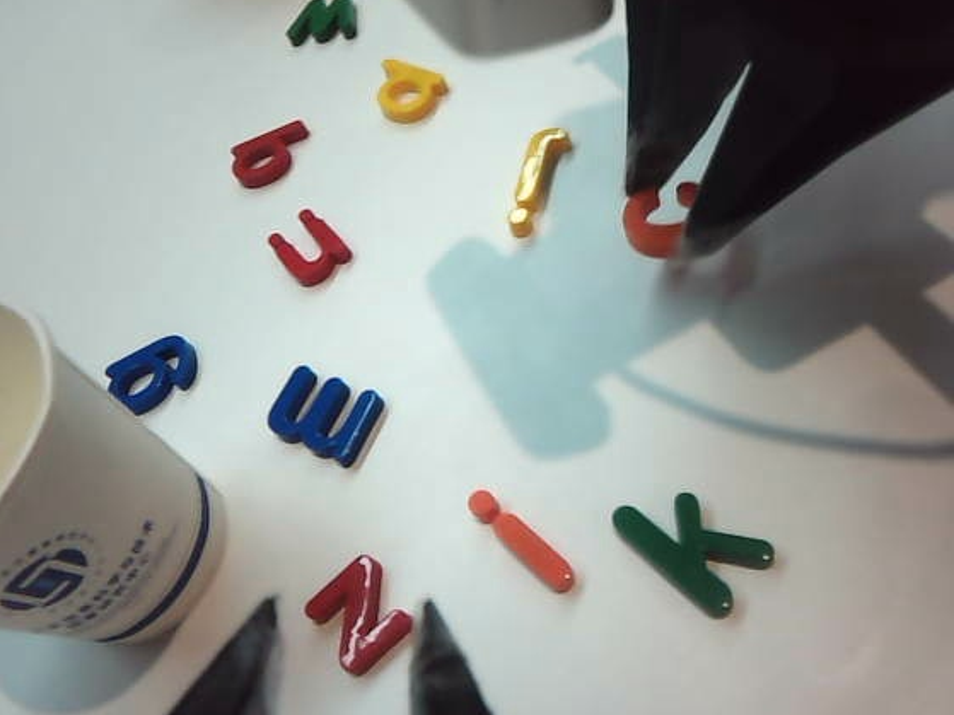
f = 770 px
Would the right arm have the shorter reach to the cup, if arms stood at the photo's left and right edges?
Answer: No.
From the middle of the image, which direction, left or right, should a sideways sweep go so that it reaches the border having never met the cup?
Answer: Right.
